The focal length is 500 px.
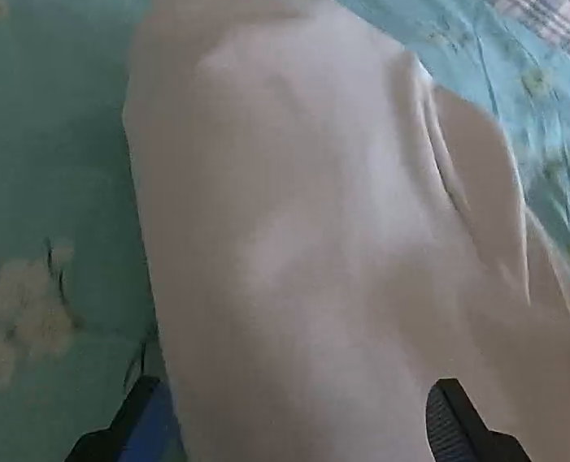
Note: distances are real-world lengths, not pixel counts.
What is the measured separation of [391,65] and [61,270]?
0.214 m

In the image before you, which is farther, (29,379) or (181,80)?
(181,80)

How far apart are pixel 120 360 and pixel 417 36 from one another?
1.380 ft

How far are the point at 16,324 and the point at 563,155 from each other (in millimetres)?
543

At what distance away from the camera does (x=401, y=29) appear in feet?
1.524

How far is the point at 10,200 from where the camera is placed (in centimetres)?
21.7

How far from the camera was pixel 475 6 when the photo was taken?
521mm

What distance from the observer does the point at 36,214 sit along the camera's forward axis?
0.219 meters

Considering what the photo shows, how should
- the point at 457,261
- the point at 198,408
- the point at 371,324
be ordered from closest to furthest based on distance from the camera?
the point at 198,408, the point at 371,324, the point at 457,261

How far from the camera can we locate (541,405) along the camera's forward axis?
20.7 cm

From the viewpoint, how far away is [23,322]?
189mm

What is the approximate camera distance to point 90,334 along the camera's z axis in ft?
0.653

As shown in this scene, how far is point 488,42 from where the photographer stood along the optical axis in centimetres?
52.3

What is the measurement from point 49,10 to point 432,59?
1.148 ft

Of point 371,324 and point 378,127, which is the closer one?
point 371,324

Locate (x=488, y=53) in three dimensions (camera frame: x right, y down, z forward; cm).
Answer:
(23.0, -20.6, 51.8)

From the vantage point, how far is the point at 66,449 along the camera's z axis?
0.167 metres

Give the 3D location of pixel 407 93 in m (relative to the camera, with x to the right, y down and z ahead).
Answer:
(0.071, -0.080, 0.280)

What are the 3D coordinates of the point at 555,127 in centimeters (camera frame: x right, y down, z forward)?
(31.1, -12.4, 51.5)

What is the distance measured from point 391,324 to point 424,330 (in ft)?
0.061

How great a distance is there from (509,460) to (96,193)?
218 millimetres

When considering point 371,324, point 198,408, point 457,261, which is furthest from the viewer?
point 457,261
